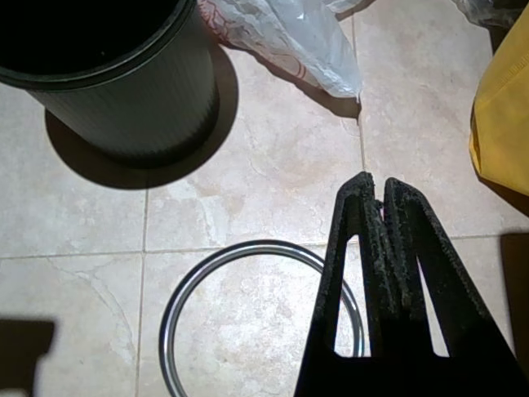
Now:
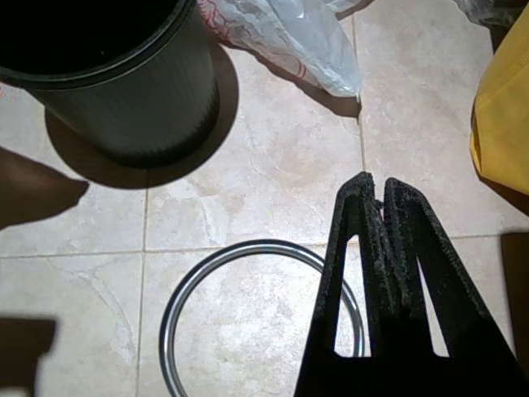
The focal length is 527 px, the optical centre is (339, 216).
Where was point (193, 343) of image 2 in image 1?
[192, 343]
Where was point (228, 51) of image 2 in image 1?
[228, 52]
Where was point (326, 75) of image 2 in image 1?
[326, 76]
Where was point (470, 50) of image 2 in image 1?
[470, 51]
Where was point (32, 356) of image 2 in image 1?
[31, 357]
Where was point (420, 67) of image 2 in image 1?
[420, 68]
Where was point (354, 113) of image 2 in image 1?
[354, 114]
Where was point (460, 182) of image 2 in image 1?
[459, 182]
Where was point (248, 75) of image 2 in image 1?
[248, 76]
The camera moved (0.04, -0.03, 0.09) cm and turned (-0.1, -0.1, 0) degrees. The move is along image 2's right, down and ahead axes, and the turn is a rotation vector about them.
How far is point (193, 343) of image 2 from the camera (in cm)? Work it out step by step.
Match in image 1: (192, 343)
Lens distortion: small
With the camera's turn undone = (192, 343) rotated by (0.1, 0.1, 0) degrees = (193, 342)
Shift in y = 342 − 343 = -1 px, too small to triangulate
Depth ≈ 67.1 cm
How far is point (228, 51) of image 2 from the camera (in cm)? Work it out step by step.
Match in image 1: (228, 52)
Lens distortion: small
With the camera's turn undone = (228, 52) rotated by (0.1, 0.1, 0) degrees = (229, 51)
Shift in x = 229 − 228 = 1 px, too small to triangulate
Depth ≈ 79.7 cm
